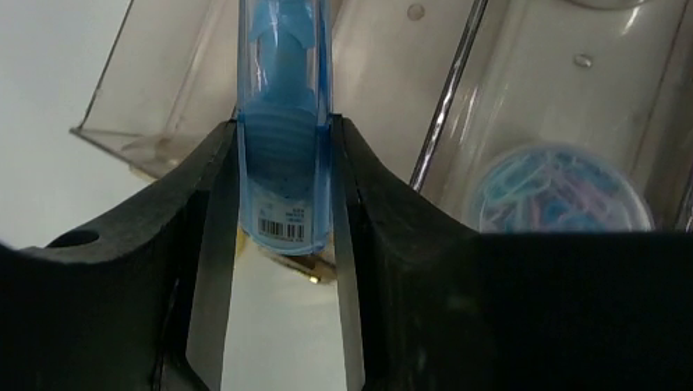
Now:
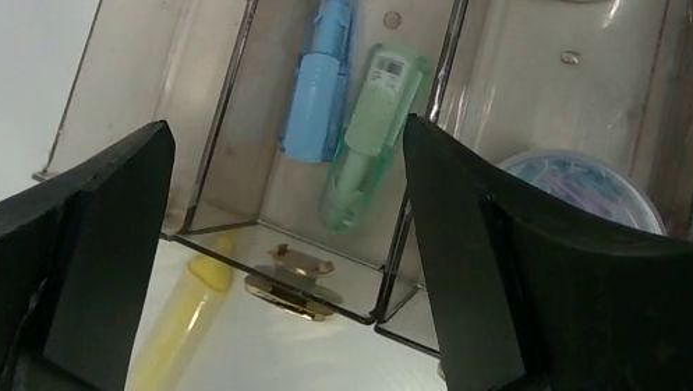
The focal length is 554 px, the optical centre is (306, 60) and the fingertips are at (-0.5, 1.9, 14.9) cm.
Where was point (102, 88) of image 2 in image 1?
[138, 56]
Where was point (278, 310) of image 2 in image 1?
[287, 273]
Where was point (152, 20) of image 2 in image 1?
out of view
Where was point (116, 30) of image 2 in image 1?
[155, 1]
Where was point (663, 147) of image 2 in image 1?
[664, 151]
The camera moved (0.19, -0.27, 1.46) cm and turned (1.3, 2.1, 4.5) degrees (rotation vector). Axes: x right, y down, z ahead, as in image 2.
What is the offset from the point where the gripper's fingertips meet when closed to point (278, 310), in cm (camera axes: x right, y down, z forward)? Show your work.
Same point in image 1: (287, 273)
Lens distortion: small, but the parallax is too slight for a reliable depth
Depth by eye ≈ 25.1 cm
Right of the camera = (x − centre x) × depth ÷ focal length = (278 − 306) × 25.1 ÷ 554 = -1.3 cm
Down from the camera = (y − centre y) × depth ÷ focal length = (310 − 60) × 25.1 ÷ 554 = 11.3 cm
Offset = (right, down, depth) − fingertips = (-1.3, 11.3, 25.1) − (-0.5, 1.9, 14.9) = (-0.8, 9.4, 10.2) cm
Between the fingers? no
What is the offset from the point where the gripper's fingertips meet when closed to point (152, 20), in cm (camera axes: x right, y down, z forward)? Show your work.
Same point in image 1: out of view, so can't triangulate
Depth by eye ≈ 28.0 cm
Right of the camera = (x − centre x) × depth ÷ focal length = (152 − 306) × 28.0 ÷ 554 = -7.8 cm
Down from the camera = (y − centre y) × depth ÷ focal length = (20 − 60) × 28.0 ÷ 554 = -2.0 cm
Offset = (right, down, depth) − fingertips = (-7.8, -2.0, 28.0) − (-0.5, 1.9, 14.9) = (-7.3, -3.9, 13.1) cm
Between the fingers? no
